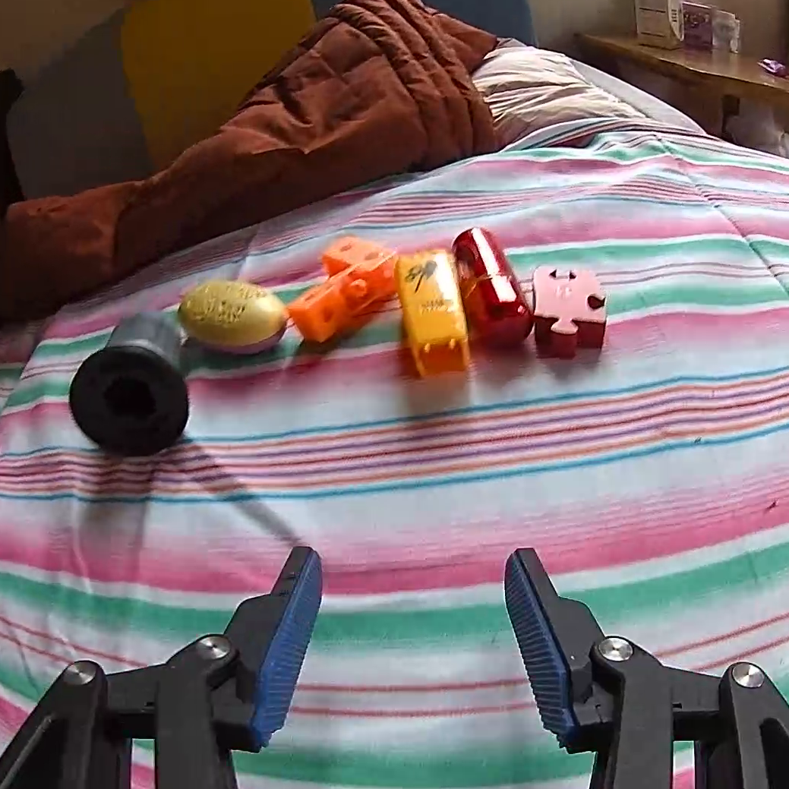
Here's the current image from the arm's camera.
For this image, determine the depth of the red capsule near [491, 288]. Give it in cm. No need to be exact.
Seen from the camera, the red capsule near [491, 288] lies at a depth of 19 cm.
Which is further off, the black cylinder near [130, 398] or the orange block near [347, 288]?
Of the black cylinder near [130, 398] and the orange block near [347, 288], the one farther from the camera is the orange block.
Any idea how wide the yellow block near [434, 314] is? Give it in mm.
From the image, the width of the yellow block near [434, 314] is estimated at 24 mm.
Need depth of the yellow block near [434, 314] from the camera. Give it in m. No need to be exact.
Along the camera's viewing axis, the yellow block near [434, 314] is 0.18 m out.
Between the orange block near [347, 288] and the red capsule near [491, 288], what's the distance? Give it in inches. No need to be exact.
Measured in 3D, the distance from the orange block near [347, 288] to the red capsule near [491, 288] is 3 in.
